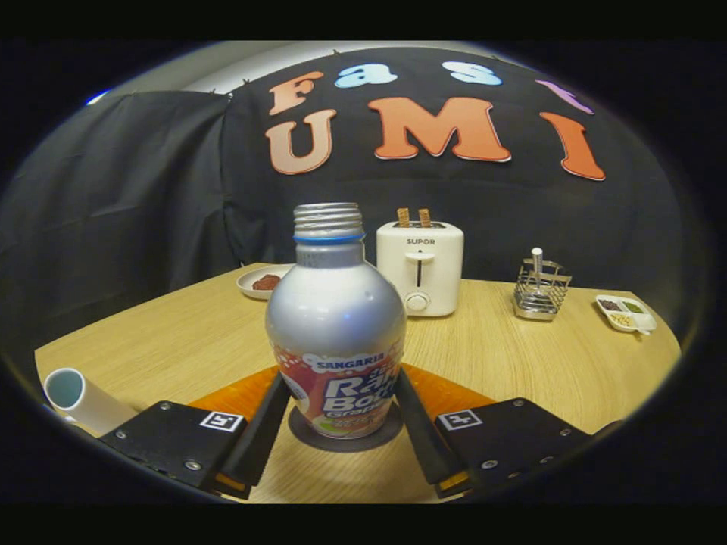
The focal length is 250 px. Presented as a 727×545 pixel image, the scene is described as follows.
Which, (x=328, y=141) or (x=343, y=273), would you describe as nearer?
(x=343, y=273)

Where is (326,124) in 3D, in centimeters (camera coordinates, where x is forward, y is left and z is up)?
(65.1, 10.2, 54.5)

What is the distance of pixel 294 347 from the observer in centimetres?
9.3

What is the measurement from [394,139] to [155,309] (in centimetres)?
80.5

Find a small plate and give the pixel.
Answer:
(248,287)

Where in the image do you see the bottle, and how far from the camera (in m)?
[335,325], 0.090 m

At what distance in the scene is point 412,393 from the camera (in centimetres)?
10.8

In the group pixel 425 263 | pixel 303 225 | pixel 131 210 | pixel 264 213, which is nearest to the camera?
pixel 303 225

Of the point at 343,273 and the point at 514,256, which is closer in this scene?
the point at 343,273

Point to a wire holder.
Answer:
[538, 289]

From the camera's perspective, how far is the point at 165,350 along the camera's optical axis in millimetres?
269

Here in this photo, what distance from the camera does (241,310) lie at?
0.43 m

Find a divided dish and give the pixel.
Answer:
[625,311]

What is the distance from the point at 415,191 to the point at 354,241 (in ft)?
2.03

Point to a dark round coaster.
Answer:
[306, 431]

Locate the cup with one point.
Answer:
[75,397]

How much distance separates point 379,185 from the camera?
2.230ft

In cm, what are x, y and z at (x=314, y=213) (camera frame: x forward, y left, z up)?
(9.3, 1.9, 2.7)

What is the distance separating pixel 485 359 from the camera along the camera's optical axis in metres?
0.26

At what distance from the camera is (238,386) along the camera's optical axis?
0.10 m

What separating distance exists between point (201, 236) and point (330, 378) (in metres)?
0.91

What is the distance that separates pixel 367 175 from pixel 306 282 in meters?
0.67

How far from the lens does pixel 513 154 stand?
0.49 metres
